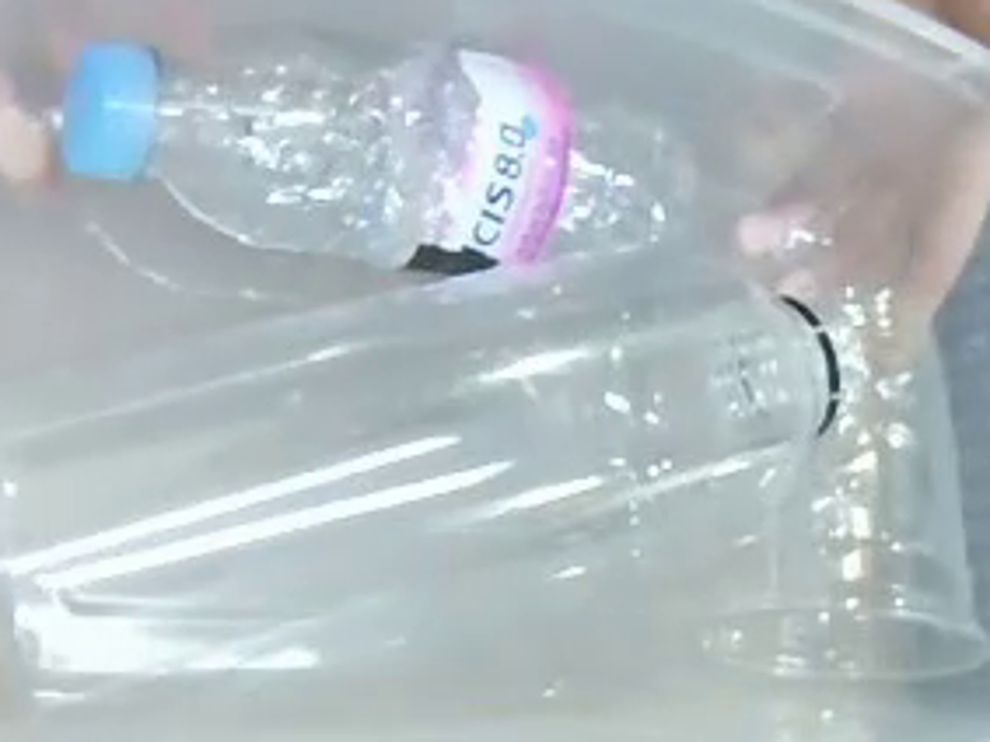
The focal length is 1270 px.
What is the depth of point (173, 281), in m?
0.314
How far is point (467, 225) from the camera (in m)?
0.305
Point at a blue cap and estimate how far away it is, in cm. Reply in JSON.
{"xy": [113, 92], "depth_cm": 27.8}
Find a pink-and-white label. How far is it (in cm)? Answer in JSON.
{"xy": [501, 204], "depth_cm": 30.4}
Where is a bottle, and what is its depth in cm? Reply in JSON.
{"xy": [439, 159], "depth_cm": 29.9}
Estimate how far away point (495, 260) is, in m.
0.314
